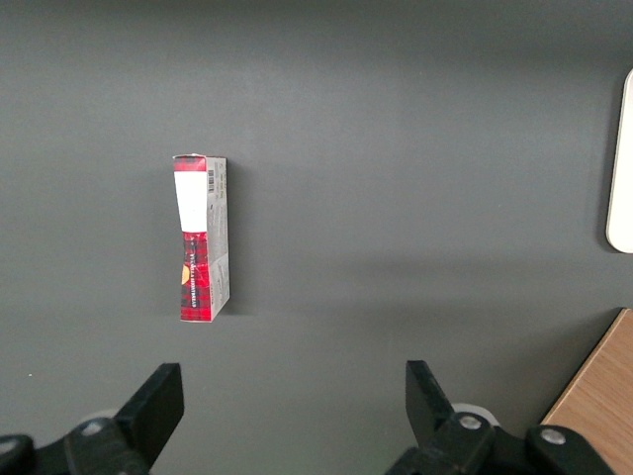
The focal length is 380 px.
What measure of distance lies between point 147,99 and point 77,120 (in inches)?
3.95

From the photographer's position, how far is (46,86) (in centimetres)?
50.3

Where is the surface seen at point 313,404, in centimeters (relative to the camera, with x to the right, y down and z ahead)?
(-1.0, 25.2, 59.8)

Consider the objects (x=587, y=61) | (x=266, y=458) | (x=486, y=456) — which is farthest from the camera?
(x=266, y=458)

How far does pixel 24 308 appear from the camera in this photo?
0.563m

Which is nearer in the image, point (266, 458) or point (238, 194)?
point (238, 194)

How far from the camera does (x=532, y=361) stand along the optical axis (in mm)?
584

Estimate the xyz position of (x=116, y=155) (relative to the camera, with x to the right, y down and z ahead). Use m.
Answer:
(-0.276, -0.118, 0.519)

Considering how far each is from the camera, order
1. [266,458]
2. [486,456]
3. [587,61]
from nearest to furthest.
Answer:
[486,456], [587,61], [266,458]

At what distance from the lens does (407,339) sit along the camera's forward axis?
57.8 centimetres

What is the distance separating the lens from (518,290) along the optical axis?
0.561m

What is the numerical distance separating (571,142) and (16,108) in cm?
74.8

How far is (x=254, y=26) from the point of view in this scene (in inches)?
19.30

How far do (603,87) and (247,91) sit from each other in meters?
0.471

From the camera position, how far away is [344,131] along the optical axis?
515 millimetres

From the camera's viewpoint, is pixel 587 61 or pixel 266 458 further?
pixel 266 458

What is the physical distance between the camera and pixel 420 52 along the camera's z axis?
49.5 cm

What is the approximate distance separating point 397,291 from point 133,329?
396 millimetres

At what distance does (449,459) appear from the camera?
0.270 ft

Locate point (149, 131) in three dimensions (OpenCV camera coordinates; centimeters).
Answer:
(-22.7, -15.0, 51.2)

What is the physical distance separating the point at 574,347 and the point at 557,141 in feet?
1.020

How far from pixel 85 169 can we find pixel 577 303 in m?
0.729
